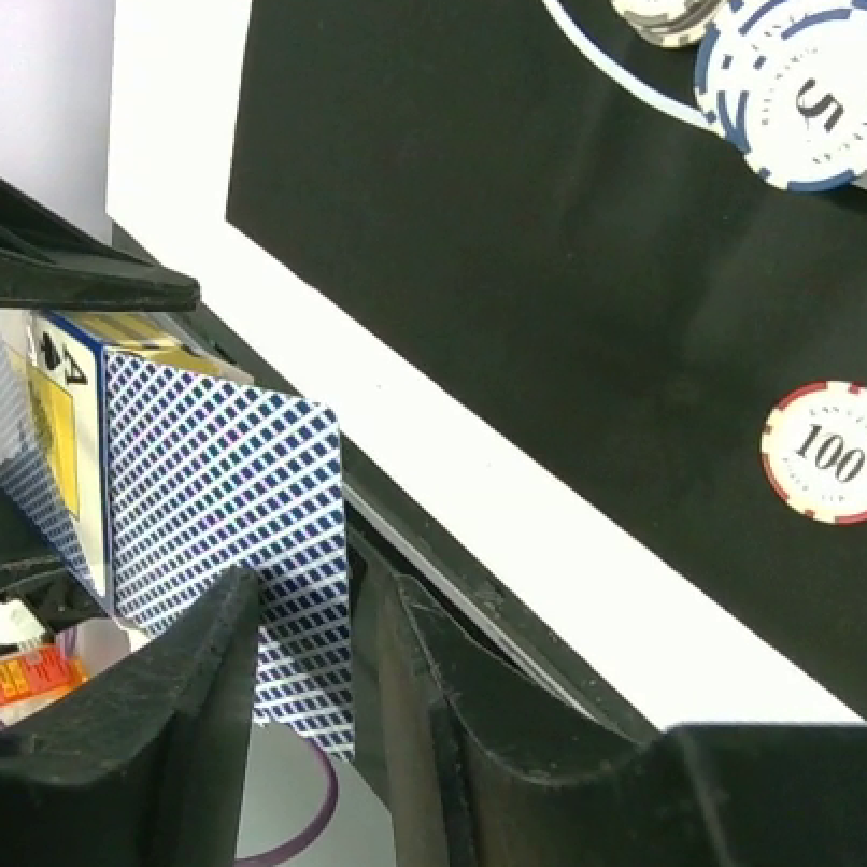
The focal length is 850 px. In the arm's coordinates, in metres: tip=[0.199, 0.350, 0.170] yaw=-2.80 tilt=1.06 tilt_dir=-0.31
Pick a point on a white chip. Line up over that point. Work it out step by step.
White chip: at (840, 452)
Going straight down, the gripper lands at: (318, 587)
Gap right in the picture ≈ 0.012 m
Gap up in the picture ≈ 0.001 m
Picture right, in the arm's axes = (cos(yaw), sin(yaw)) = (cos(-2.80), sin(-2.80)) = (-0.942, -0.335)
Picture up, in the arm's axes = (-sin(yaw), cos(yaw)) = (0.335, -0.942)
Move = gap right * picture right + gap up * picture up = 0.012 * (-0.942, -0.335) + 0.001 * (0.335, -0.942) = (-0.011, -0.005) m
New position = tip + move = (0.199, 0.350) + (-0.011, -0.005) = (0.188, 0.345) m
Distance to move = sqrt((-0.011)^2 + (-0.005)^2) = 0.012 m
Lined up to begin with (within 0.02 m)? 0.012 < 0.02, so yes
